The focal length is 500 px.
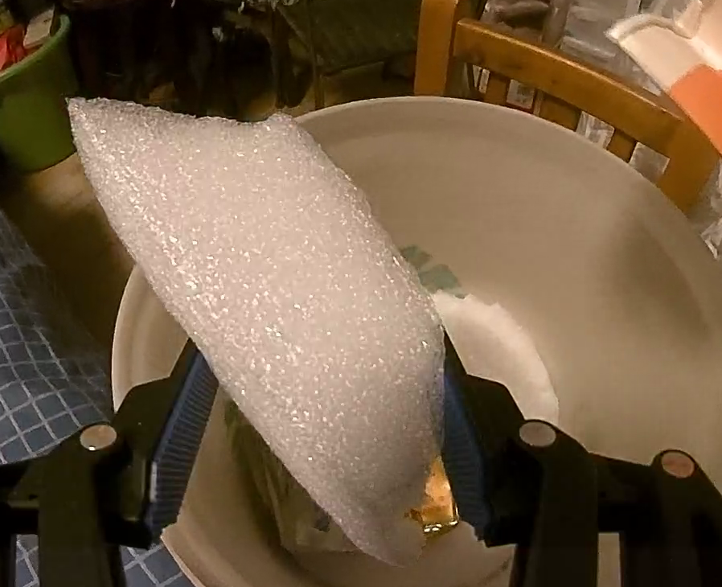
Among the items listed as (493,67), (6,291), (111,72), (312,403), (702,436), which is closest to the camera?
(312,403)

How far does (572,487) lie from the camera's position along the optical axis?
6.8 cm

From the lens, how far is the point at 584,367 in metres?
0.285

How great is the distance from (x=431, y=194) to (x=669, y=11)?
270mm

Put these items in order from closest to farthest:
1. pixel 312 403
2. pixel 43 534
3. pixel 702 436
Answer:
pixel 43 534
pixel 312 403
pixel 702 436

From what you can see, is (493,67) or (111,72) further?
(111,72)

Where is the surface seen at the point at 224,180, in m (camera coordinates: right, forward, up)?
(-0.031, 0.109, 0.026)

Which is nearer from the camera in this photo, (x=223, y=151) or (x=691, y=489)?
(x=691, y=489)

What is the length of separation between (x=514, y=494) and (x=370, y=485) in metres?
0.031

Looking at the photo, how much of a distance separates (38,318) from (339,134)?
0.195 metres

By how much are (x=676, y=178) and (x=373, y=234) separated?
28.7 cm

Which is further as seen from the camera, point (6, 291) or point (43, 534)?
point (6, 291)

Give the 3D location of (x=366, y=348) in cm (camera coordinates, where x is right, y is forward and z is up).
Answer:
(0.1, 10.1, -1.1)

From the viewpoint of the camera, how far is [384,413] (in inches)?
3.84

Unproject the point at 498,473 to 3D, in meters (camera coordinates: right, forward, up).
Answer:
(0.023, 0.076, -0.030)

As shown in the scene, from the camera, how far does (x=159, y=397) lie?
0.287ft

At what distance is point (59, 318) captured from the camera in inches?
10.04

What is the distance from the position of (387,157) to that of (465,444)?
0.199m

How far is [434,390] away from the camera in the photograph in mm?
103

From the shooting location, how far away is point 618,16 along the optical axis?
554 millimetres

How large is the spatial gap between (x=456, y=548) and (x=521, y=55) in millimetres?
350

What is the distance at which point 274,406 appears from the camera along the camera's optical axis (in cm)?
9.3

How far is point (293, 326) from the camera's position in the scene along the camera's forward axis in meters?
0.099
